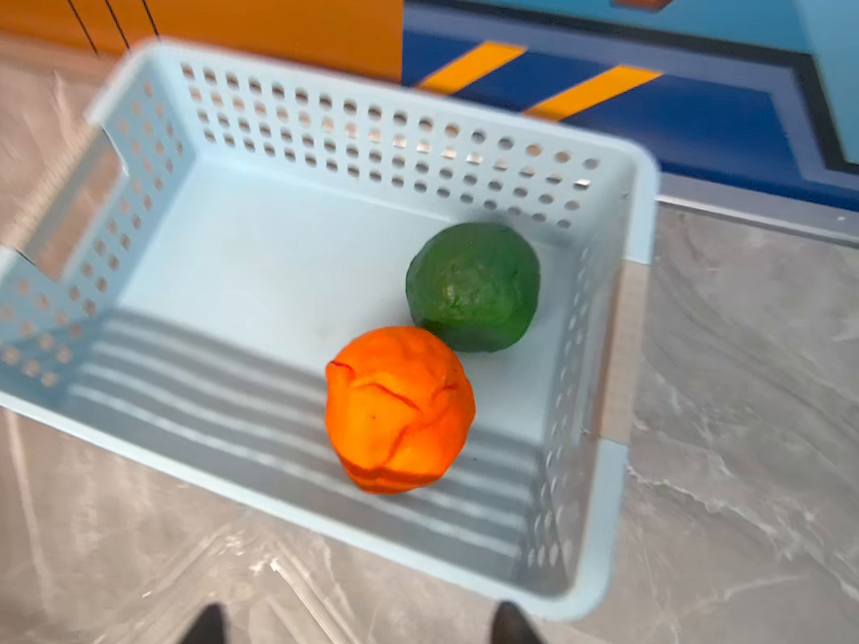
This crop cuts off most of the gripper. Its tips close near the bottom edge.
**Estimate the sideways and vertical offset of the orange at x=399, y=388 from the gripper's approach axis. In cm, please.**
Move the gripper 1.5 centimetres to the right and 3.9 centimetres down.

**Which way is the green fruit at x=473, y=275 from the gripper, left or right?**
From what I can see, right.

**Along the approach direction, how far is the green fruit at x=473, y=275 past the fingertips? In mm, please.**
Looks like 190 millimetres.

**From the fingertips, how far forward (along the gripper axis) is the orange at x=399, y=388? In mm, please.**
137 millimetres more.

